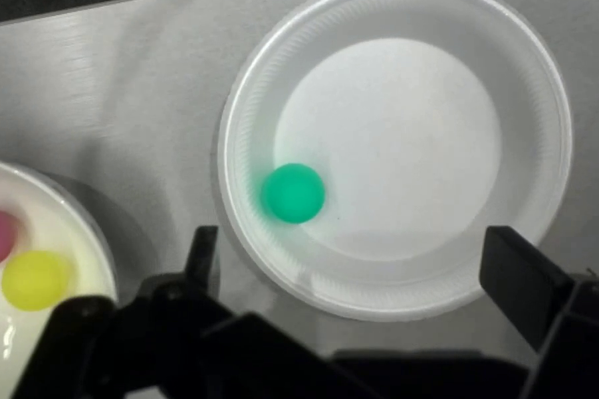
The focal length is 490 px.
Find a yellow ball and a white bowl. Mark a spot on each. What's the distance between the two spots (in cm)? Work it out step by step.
Yellow ball: pixel (37, 270), depth ~ 31.5 cm
White bowl: pixel (398, 91), depth ~ 32.6 cm
Gap across the image ~ 26.4 cm
Depth gap = 32.6 - 31.5 = 1.1 cm
Total distance = sqrt(gap across the image**2 + depth gap**2) = sqrt(26.4**2 + 1.1**2) = 26.4 cm
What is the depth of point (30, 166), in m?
0.341
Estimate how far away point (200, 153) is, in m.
0.341
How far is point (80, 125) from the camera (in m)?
0.336
